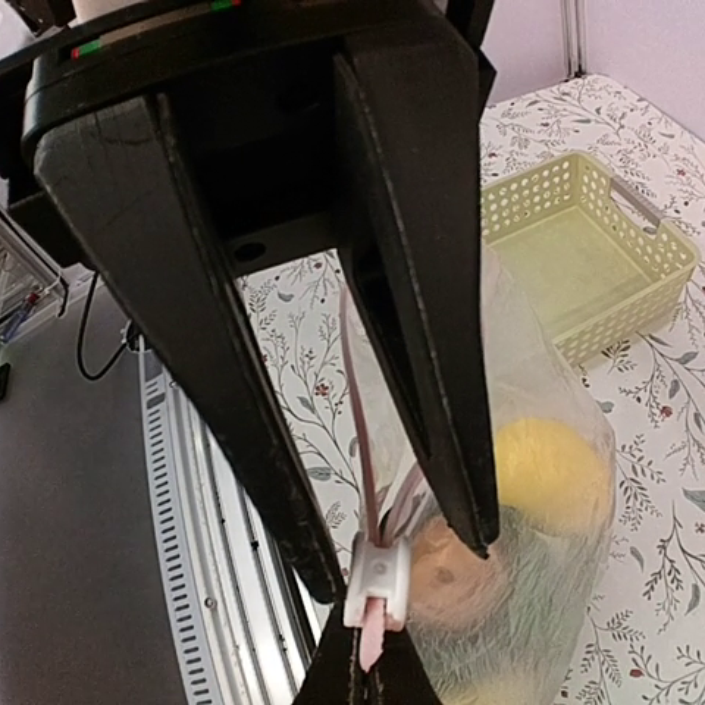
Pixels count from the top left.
fingertip plane to the yellow lemon at (552, 476): 5 inches
left/right shift for the yellow lemon at (552, 476): 4 inches right
